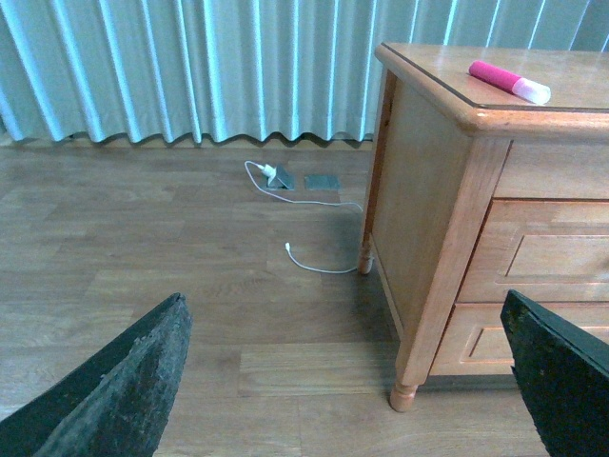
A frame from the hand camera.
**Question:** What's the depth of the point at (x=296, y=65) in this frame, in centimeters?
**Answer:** Roughly 148.3 centimeters from the viewpoint.

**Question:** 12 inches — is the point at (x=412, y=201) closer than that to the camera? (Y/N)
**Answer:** N

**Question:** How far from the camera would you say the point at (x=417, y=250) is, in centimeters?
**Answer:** Estimated at 52.4 centimeters.

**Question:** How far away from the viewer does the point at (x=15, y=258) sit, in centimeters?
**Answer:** The camera is 96.6 centimeters from the point at (x=15, y=258).

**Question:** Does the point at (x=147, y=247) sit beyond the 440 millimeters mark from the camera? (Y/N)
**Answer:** Y

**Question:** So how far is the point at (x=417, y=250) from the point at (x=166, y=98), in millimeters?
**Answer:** I'd say 1357 millimeters.

